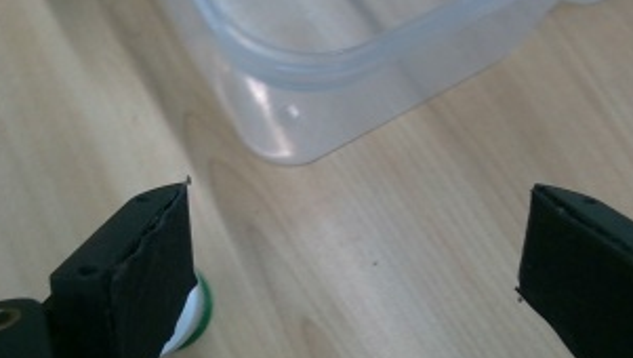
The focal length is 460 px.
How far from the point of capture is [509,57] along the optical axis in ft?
0.859

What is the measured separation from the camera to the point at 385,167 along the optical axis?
0.233m

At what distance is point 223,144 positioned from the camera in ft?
0.748

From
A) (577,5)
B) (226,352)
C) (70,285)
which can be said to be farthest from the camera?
(577,5)

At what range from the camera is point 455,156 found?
23.9cm

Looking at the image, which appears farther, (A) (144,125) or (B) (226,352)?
(A) (144,125)

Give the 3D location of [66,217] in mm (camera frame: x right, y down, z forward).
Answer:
(-115, 18, 210)

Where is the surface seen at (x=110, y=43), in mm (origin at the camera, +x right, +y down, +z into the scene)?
(-108, -71, 238)

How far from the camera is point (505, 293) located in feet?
0.723

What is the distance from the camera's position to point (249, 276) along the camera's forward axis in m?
0.210

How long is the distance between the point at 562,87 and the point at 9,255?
297mm

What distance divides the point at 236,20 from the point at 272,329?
0.533 ft

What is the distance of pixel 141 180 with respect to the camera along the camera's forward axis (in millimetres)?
218

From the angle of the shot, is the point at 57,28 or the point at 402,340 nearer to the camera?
the point at 402,340

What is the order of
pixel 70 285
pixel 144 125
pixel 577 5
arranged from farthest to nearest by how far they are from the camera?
pixel 577 5
pixel 144 125
pixel 70 285

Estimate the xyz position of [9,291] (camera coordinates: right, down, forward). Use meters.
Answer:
(-0.134, 0.049, 0.198)

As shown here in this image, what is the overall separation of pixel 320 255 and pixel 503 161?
110mm

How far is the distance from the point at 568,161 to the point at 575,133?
18 millimetres

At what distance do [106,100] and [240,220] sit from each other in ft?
0.302

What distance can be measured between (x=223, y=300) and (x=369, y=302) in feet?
0.219

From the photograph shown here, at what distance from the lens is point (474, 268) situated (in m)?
0.222

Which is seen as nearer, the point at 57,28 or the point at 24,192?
the point at 24,192

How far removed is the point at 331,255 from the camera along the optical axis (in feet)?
0.712
